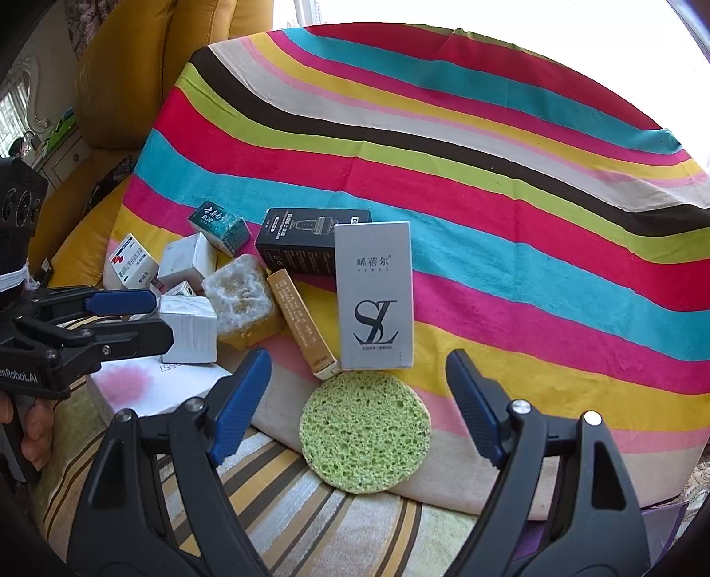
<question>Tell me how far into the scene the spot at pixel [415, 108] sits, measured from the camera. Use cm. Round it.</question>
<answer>about 38 cm</answer>
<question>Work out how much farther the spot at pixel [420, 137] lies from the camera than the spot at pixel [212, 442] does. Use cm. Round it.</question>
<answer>about 27 cm</answer>
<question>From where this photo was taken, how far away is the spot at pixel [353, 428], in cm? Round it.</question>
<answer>about 14 cm</answer>
